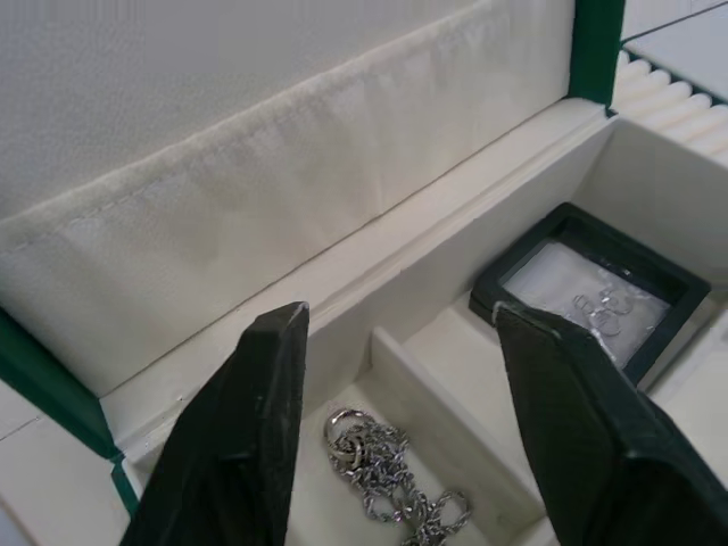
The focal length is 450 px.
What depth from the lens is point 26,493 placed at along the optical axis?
0.599ft

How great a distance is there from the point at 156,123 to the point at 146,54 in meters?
0.016

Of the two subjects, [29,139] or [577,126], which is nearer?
[29,139]

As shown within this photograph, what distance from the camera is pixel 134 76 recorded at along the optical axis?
0.344 ft

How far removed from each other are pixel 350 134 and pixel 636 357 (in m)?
0.137

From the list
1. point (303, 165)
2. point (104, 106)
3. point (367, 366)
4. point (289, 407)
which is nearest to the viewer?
point (289, 407)

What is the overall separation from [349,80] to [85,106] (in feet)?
0.244

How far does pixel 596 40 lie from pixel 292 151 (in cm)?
13.9

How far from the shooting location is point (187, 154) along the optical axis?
11.9 centimetres

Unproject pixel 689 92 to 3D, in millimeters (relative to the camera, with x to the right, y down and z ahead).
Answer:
(200, -110, 276)

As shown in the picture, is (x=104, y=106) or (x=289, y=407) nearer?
(x=289, y=407)

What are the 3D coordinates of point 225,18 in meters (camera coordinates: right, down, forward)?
(-0.035, -0.063, 0.112)

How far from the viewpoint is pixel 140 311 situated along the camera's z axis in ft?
0.420

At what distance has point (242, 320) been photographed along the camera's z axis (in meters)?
0.149

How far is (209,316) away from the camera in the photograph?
14.3cm

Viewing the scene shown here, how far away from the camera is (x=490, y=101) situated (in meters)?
0.189

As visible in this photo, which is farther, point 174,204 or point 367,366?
point 367,366

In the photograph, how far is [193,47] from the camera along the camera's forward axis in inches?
4.33

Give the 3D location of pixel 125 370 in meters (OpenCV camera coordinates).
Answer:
(-0.071, 0.029, 0.131)

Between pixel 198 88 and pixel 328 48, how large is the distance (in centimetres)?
4.1

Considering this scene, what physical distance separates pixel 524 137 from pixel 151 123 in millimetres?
156

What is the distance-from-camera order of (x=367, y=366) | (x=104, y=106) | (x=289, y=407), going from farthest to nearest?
(x=367, y=366) → (x=104, y=106) → (x=289, y=407)

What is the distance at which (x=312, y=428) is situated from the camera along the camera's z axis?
0.181 m
